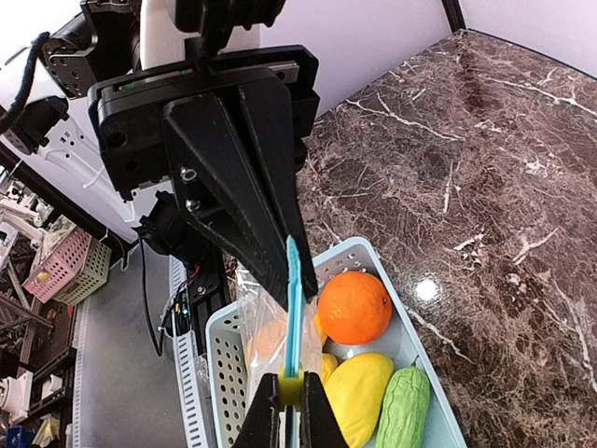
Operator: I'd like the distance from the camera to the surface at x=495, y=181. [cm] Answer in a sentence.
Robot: From where the picture was taken, the surface at x=495, y=181 is about 34.8 cm away.
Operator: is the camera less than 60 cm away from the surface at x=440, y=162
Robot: yes
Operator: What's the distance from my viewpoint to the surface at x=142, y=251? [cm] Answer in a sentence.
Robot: The distance from the camera to the surface at x=142, y=251 comes out to 68.8 cm.
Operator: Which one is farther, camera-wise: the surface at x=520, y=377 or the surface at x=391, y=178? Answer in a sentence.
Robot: Measured from the camera, the farther of the surface at x=520, y=377 and the surface at x=391, y=178 is the surface at x=391, y=178.
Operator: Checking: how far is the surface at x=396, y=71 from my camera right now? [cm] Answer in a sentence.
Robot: The surface at x=396, y=71 lies at roughly 59.8 cm from the camera.
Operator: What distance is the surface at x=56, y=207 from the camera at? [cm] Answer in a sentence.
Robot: The depth of the surface at x=56, y=207 is 61.0 cm.
